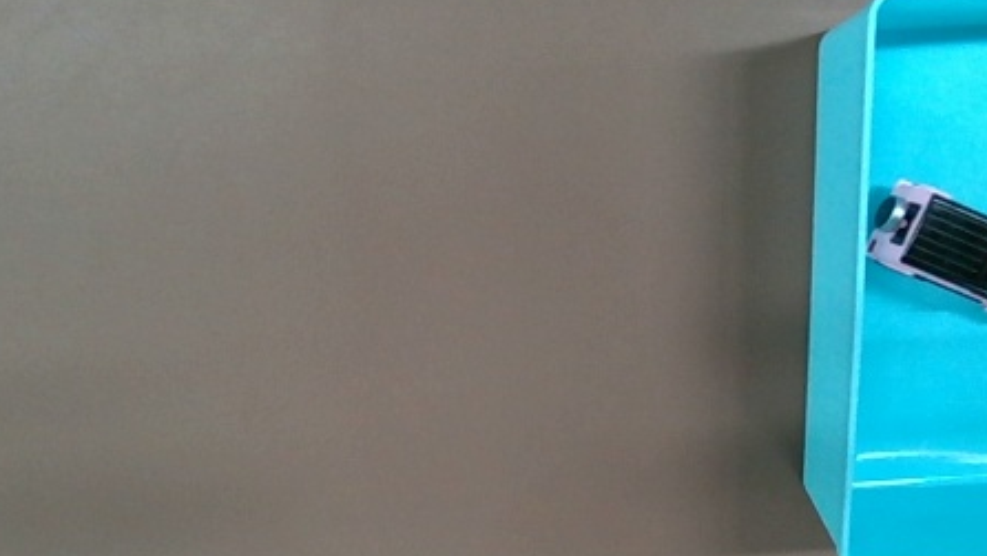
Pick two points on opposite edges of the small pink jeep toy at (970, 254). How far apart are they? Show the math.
Physical size ~ 4.6 cm
Edges: (955, 291), (986, 217)
Size in the image = sqrt((986 - 955)**2 + (291 - 217)**2) = 80 px
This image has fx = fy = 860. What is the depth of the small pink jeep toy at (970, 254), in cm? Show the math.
Distance = focal length * physical size / size in the image = 860 * 4.6 / 80 = 49.4 cm
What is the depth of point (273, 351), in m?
0.555
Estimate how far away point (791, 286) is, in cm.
55.0
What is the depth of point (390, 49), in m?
0.506
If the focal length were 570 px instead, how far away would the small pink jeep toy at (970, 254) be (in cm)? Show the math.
Distance = focal length * physical size / size in the image = 570 * 4.6 / 80 = 32.8 cm
